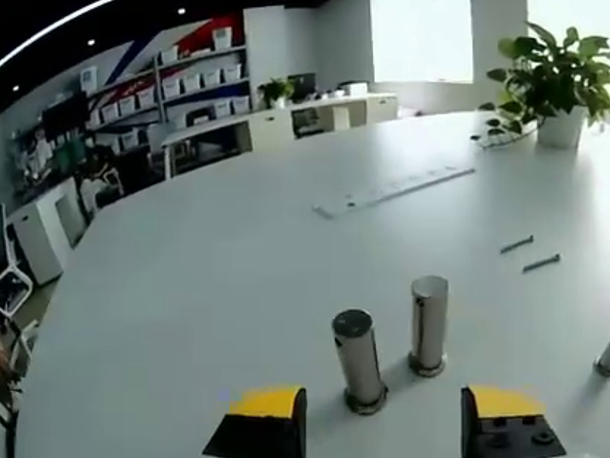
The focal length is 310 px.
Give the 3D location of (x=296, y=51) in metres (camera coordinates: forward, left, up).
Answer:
(5.026, 0.327, 3.212)

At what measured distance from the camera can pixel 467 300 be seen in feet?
0.704

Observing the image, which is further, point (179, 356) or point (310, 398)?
point (179, 356)

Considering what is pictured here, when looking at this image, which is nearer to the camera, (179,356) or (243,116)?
(179,356)

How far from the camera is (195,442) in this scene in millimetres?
152

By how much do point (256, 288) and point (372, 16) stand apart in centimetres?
462.9

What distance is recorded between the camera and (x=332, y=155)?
27.41 inches

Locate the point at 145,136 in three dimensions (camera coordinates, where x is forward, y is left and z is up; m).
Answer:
(4.687, 2.817, 1.584)

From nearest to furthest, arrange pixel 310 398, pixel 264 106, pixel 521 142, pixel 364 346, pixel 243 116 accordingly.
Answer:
pixel 364 346 < pixel 310 398 < pixel 521 142 < pixel 243 116 < pixel 264 106

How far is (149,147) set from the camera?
4.357 metres

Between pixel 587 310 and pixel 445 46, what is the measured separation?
3.546m

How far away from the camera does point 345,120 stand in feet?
11.545

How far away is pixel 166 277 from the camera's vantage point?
34.1 cm

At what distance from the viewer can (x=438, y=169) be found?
510mm

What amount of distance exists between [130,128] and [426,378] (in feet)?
18.607

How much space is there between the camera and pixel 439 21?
2664 mm

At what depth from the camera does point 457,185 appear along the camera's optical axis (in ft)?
1.423

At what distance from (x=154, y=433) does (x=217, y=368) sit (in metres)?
0.072

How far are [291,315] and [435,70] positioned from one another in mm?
3639

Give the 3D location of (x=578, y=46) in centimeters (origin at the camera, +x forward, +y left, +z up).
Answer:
(45.5, -64.9, 51.0)

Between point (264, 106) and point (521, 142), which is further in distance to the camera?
point (264, 106)

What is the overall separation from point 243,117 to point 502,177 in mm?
2708

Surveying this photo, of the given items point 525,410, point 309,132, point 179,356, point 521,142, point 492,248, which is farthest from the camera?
point 309,132
